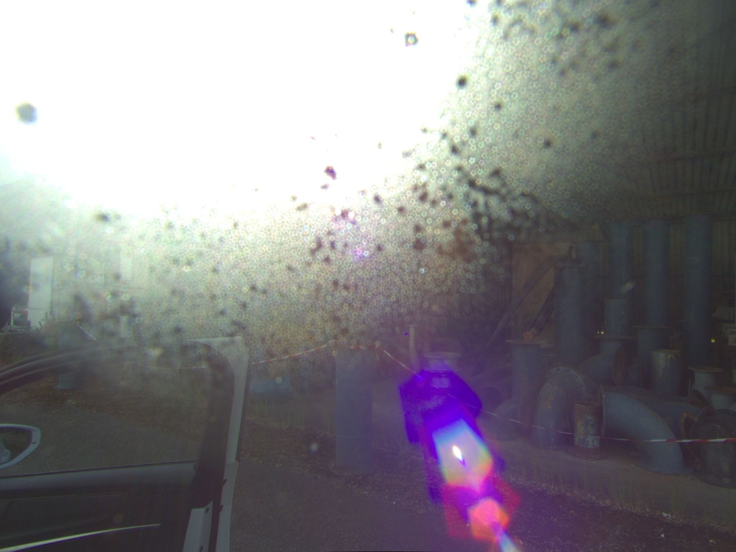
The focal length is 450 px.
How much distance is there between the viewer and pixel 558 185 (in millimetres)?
13106

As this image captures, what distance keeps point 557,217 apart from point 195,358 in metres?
13.1

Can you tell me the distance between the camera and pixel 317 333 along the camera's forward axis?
7397 mm

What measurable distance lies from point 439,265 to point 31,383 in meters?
15.5

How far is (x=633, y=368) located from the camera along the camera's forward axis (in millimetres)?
5531

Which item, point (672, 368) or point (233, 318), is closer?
point (672, 368)

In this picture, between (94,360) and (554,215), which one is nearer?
(94,360)

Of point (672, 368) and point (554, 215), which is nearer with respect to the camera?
point (672, 368)

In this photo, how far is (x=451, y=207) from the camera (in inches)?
632

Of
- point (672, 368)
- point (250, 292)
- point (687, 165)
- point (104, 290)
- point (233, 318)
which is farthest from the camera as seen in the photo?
point (687, 165)

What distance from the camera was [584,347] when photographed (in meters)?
5.99

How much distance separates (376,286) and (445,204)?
4.24 m

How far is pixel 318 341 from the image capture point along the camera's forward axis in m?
6.99

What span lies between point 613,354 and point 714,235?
217cm

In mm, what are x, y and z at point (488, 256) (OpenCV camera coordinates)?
(5048, -796, 18830)

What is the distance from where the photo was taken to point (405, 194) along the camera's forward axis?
14.6m

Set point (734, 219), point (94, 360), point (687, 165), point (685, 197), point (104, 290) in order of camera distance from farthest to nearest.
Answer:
point (734, 219)
point (685, 197)
point (687, 165)
point (104, 290)
point (94, 360)

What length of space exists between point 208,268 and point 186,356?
456 cm

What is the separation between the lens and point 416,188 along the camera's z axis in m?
14.3

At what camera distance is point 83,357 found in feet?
23.9

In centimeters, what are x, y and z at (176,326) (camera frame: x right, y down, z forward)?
(-346, 88, 828)

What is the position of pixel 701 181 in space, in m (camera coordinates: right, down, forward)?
(8.87, -2.44, 11.80)

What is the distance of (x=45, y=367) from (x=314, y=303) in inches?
233
